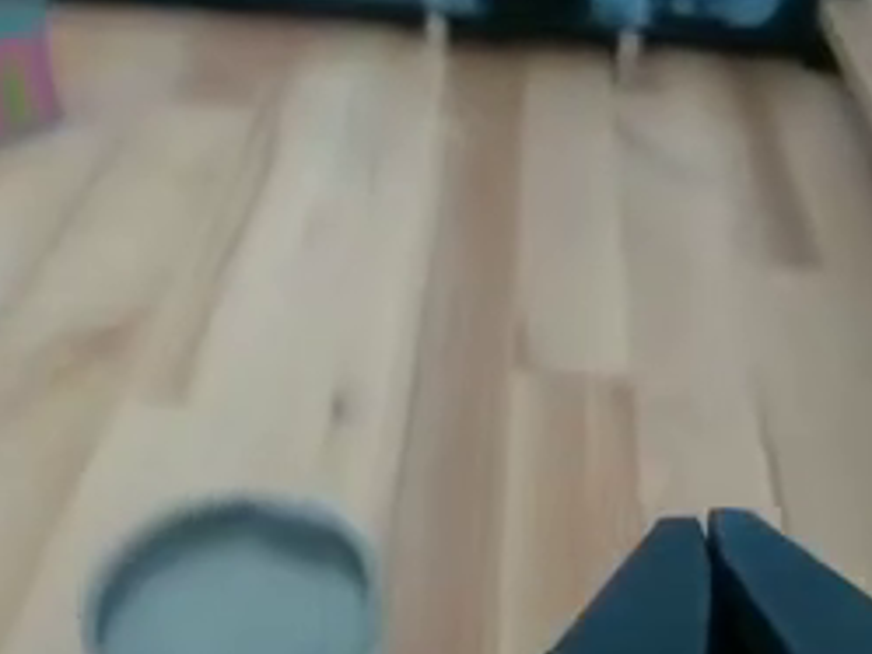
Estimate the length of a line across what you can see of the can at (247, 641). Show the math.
True size ~ 6.2 cm
Edge pixels: (89, 641), (379, 641)
Size in the image = 379 - 89 = 290 px
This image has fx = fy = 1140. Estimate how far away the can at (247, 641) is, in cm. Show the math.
Distance = focal length * true size / size in the image = 1140 * 6.2 / 290 = 24.4 cm
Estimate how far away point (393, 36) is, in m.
0.632
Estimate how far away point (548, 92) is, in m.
0.598
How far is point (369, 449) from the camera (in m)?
0.377
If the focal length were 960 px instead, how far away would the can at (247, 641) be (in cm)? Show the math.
Distance = focal length * true size / size in the image = 960 * 6.2 / 290 = 20.5 cm
